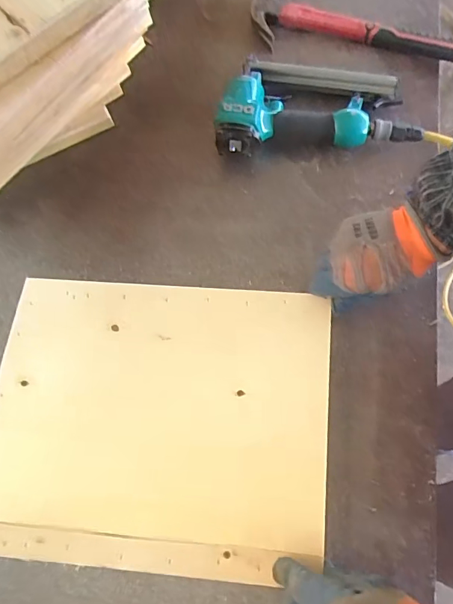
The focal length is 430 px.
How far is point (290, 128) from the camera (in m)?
0.544
